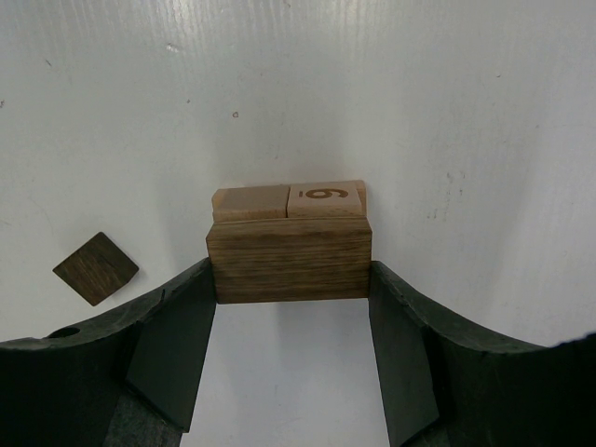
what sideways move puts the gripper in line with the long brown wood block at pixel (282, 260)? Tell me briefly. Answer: My estimate is 3 millimeters left.
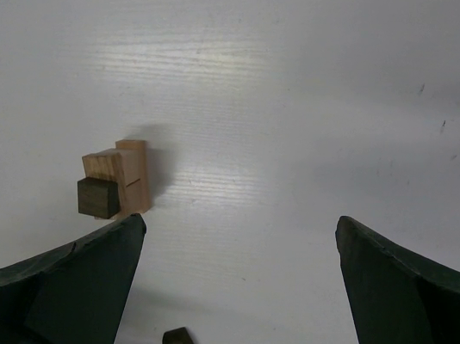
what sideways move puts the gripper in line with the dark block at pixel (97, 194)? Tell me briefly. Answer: My estimate is 124 millimeters left.
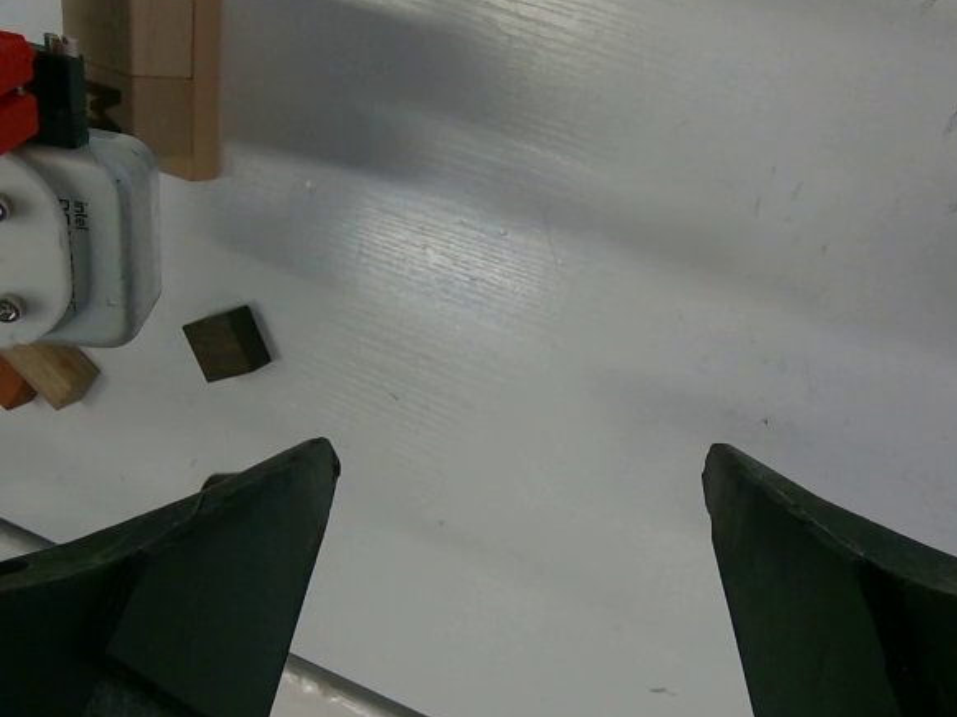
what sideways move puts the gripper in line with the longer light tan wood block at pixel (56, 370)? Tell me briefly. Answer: My estimate is 250 millimeters left.
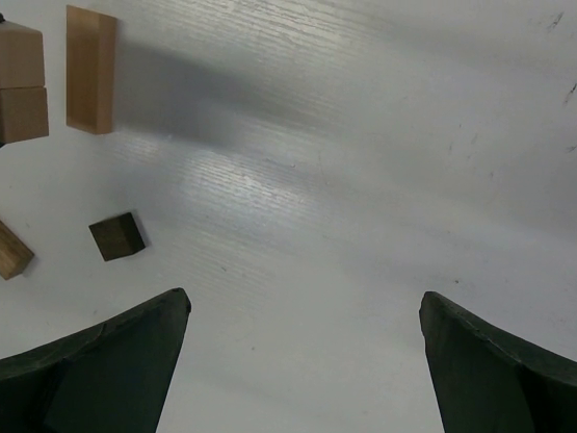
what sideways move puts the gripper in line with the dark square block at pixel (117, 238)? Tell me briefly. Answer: My estimate is 143 millimeters left.
